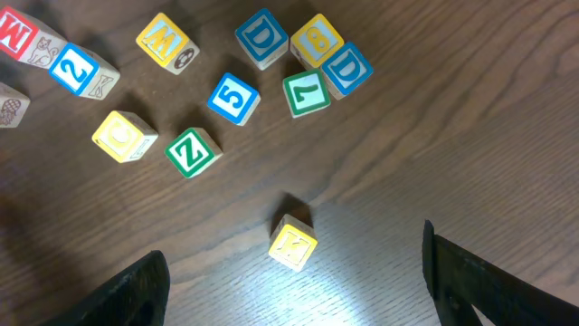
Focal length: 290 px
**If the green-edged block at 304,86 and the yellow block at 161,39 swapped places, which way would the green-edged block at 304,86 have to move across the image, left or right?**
Left

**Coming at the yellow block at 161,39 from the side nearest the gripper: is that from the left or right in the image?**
Right

